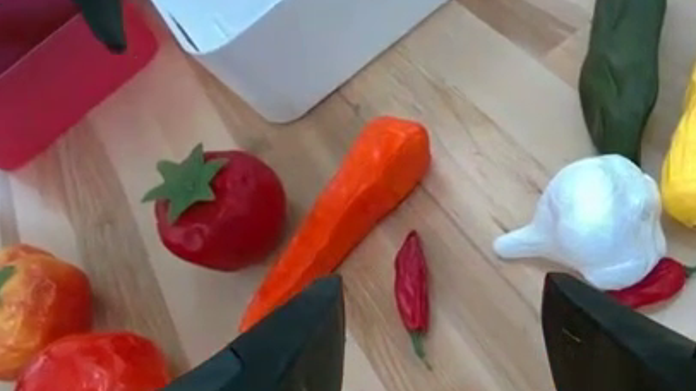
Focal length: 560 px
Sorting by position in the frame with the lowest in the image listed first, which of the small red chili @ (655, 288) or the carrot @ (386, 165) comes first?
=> the small red chili
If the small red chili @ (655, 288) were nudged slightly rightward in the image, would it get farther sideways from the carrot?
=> yes
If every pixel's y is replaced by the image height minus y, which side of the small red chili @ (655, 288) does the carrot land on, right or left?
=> left
